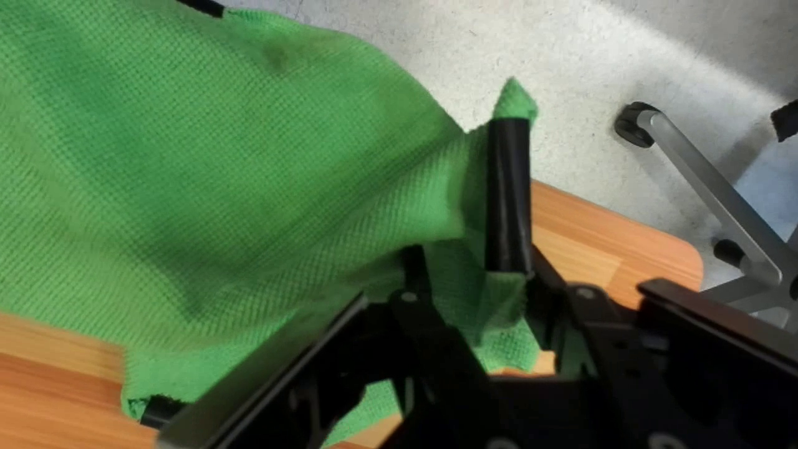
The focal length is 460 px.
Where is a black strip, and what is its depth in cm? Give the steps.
Pixel: (509, 193)
Opposite edges: (508, 116), (508, 272)
Size in pixels = 272 − 116 = 156 px
Actual size ≈ 4.6 cm
Distance from the camera = focal length × actual size / size in pixels = 460 × 4.6 / 156 = 13.6 cm
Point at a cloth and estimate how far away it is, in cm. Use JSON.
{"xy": [219, 174], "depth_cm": 15.7}
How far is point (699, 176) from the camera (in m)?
0.72
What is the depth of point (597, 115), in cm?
78.8
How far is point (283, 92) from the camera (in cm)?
15.5
